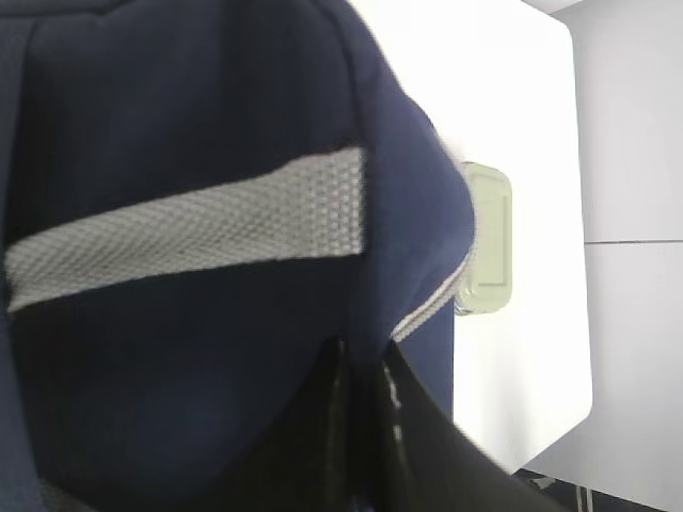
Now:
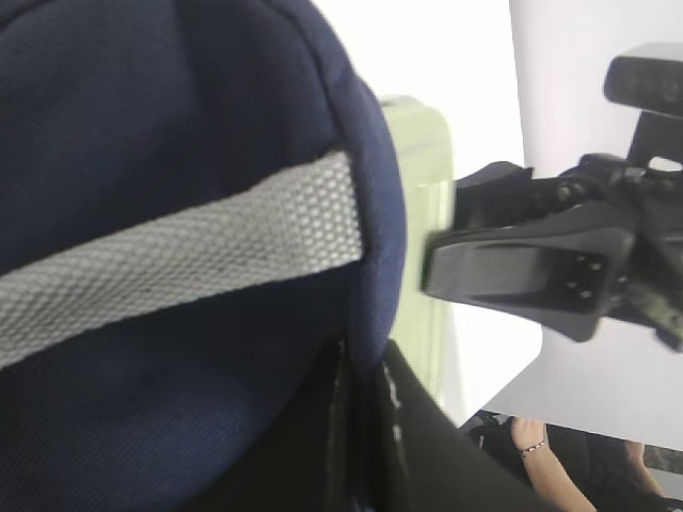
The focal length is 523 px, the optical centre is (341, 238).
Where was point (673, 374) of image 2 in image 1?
out of view
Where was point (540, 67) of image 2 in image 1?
[602, 130]
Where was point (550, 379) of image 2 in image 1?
[599, 445]
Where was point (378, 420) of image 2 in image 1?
on the gripper
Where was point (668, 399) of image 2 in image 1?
out of view
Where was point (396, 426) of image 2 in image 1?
on the gripper
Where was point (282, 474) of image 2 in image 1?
on the gripper
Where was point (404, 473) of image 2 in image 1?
on the gripper
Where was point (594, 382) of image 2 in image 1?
[647, 453]
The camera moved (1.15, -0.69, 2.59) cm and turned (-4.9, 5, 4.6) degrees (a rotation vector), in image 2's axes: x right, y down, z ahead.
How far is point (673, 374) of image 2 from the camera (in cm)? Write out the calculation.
In image 1: out of view, so can't triangulate
Estimated depth ≈ 68.5 cm
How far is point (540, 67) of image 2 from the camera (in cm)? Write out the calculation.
In image 1: (602, 130)
Lens distortion: small
Corrected for the turn = (602, 130) rotated by (4.9, -5, -4.6) degrees = (541, 69)
Parallax in y = 69 − 67 = 2 px, too small to triangulate
Estimated depth ≈ 73.9 cm
